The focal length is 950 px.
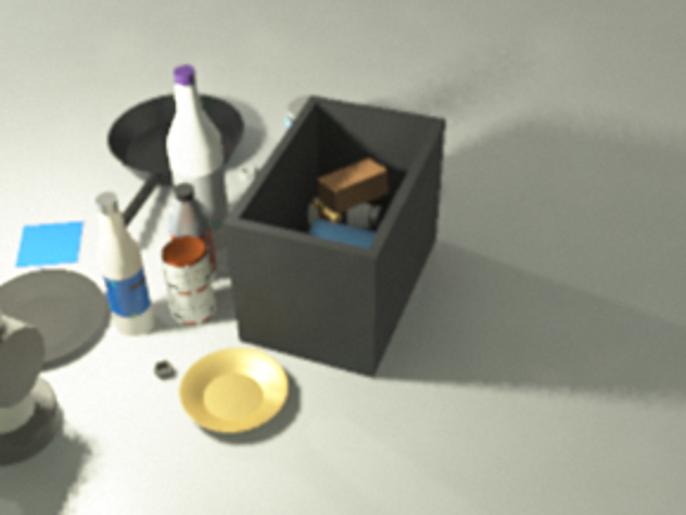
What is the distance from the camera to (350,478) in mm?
1169

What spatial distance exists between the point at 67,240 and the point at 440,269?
588 mm

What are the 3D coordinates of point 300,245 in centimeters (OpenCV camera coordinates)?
(-5.3, -1.4, 116.8)

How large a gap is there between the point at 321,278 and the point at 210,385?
22.6 centimetres

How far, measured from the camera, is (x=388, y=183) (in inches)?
56.61

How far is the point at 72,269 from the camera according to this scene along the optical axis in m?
1.455

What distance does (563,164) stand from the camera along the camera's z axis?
5.332 ft

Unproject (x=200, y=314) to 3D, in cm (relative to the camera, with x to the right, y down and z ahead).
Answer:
(-20.3, 8.1, 134.8)

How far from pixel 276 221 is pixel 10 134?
2.210ft

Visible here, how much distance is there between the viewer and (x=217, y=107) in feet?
5.636

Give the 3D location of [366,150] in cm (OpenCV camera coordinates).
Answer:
(3.3, -15.5, 141.1)

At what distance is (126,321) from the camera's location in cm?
132.5

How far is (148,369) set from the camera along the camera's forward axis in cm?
130.2

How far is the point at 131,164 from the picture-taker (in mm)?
1644

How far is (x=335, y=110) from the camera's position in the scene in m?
1.383
